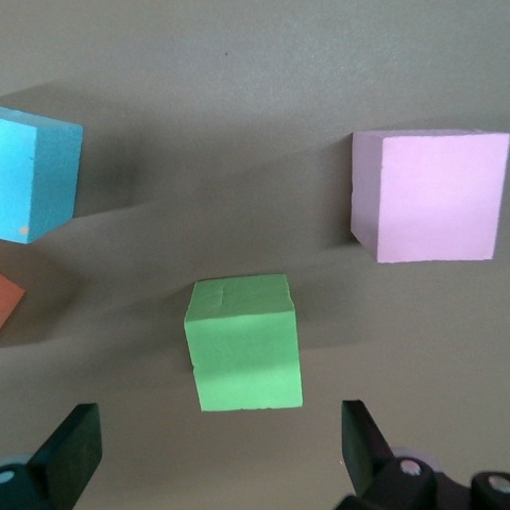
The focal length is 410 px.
Measure the width of the green block at (240,319) from the image. Give it in cm. Leave out the unit.
5.9

open gripper how much for the pink block at (427,186), in cm? Leave out the unit.
7.5

Quick one: depth of the green block at (240,319), in cm? Leave out the unit.
21.8

How much distance lies between the pink block at (427,186) and the green block at (240,319), point to point, in cm? Leave out the unit.
11.4

What distance separates the pink block at (427,186) from the camera, in cm? Leave out the unit.
19.4

